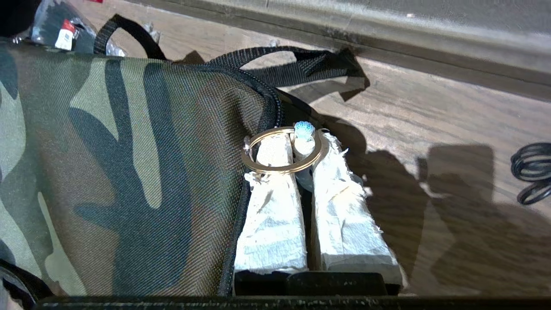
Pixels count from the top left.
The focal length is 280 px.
Operator: Give me the depth of the point at [359, 92].
Robot: About 29.5 centimetres.
Operator: depth of the point at [15, 213]
Robot: About 26.1 centimetres.
Operator: distance camera the point at [468, 224]
Robot: About 26.2 centimetres.
